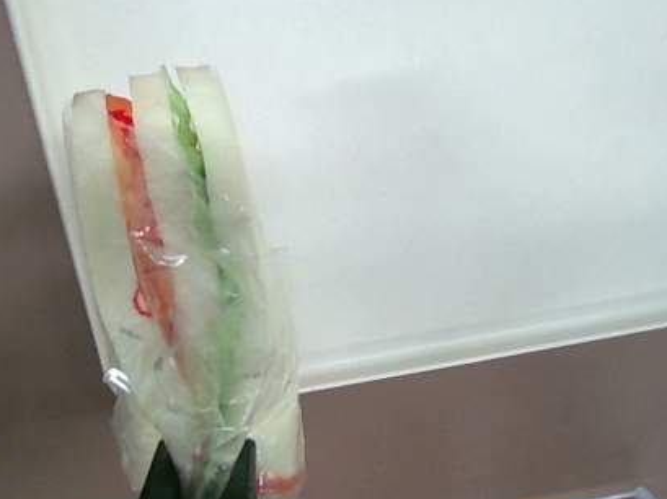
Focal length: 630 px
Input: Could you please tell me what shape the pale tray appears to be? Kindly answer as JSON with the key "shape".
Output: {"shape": "rectangular"}
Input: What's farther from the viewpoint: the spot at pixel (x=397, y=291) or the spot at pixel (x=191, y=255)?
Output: the spot at pixel (x=397, y=291)
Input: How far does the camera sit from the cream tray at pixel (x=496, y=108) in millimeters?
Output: 339 mm
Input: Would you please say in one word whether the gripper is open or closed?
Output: Open
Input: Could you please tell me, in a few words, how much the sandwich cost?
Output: Sorry, the photo can't tell me.
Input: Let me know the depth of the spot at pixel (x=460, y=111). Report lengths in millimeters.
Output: 337 mm
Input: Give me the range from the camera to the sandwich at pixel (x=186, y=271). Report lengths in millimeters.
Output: 142 mm
